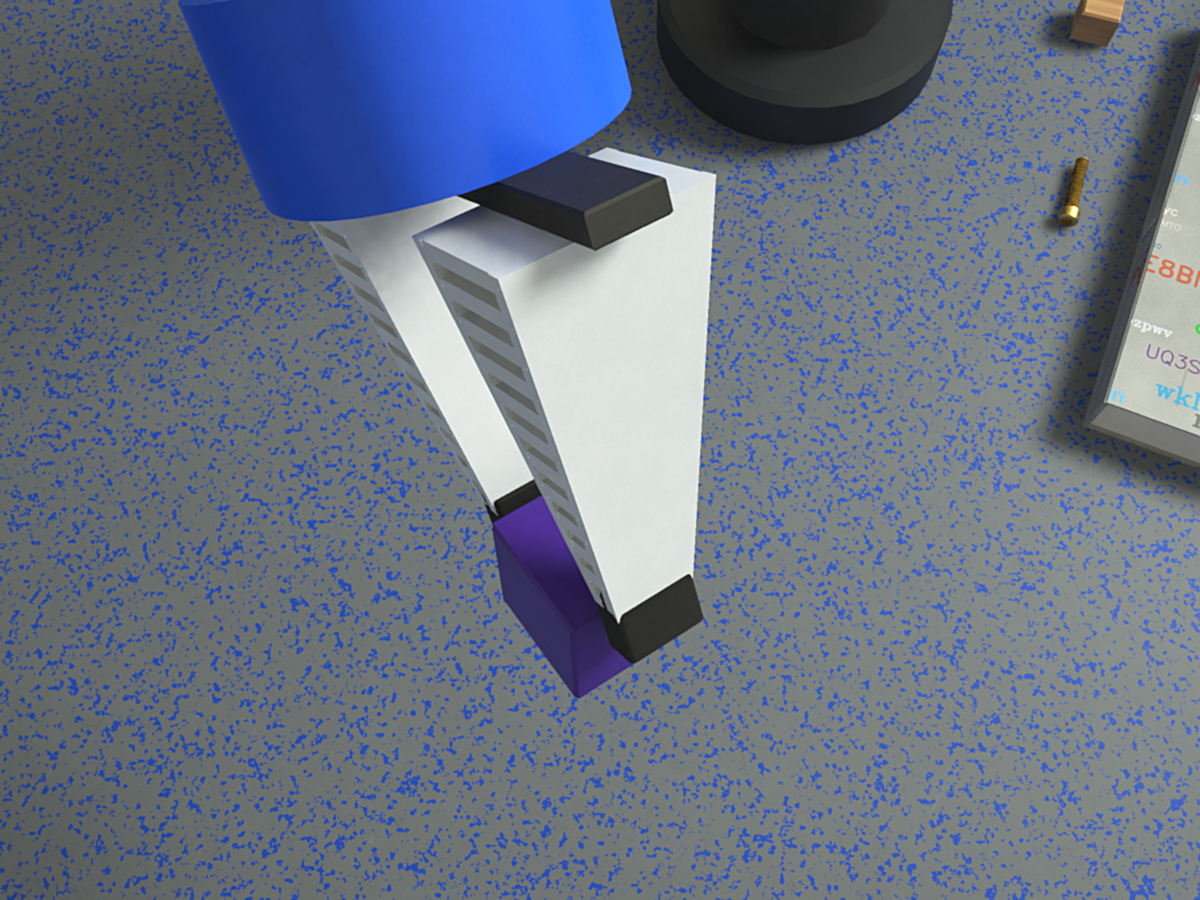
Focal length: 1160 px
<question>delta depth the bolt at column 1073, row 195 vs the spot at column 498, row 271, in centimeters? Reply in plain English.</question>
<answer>The distance from the camera to the bolt at column 1073, row 195 exceeds that to the spot at column 498, row 271 by 36.7 cm.</answer>
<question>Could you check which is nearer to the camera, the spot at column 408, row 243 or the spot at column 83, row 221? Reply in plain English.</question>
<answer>Comparing the spot at column 408, row 243 and the spot at column 83, row 221, the smaller distance from the camera belongs to the spot at column 408, row 243.</answer>
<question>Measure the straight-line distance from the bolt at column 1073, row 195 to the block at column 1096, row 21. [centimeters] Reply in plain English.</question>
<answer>In the real scene, the bolt at column 1073, row 195 and the block at column 1096, row 21 are separated by 9.7 cm, point to point.</answer>
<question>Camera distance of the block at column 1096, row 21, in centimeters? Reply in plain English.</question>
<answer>Relative to the camera, the block at column 1096, row 21 sits at a depth of 56.2 cm.</answer>
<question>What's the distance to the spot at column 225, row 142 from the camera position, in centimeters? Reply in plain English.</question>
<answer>In camera coordinates, the spot at column 225, row 142 has a depth of 56.2 cm.</answer>
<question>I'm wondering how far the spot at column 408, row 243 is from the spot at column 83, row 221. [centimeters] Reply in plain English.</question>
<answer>Straight-line distance, the spot at column 83, row 221 to the spot at column 408, row 243: 37.4 cm.</answer>
